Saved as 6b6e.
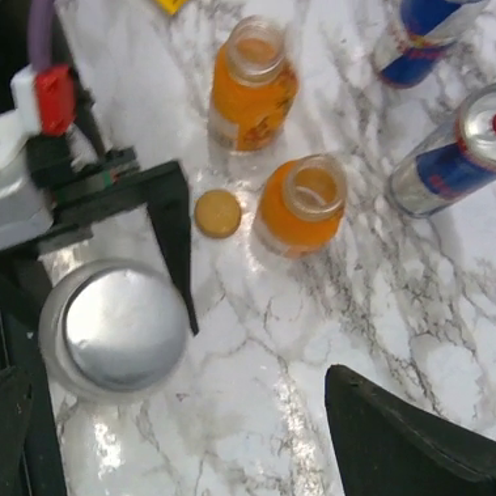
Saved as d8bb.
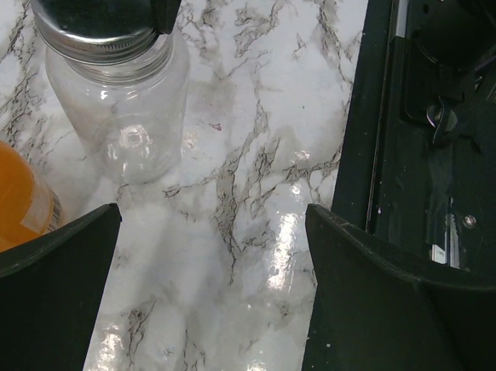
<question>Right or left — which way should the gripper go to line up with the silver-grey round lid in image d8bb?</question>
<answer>left</answer>
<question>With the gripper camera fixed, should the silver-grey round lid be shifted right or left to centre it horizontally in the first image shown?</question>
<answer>right</answer>
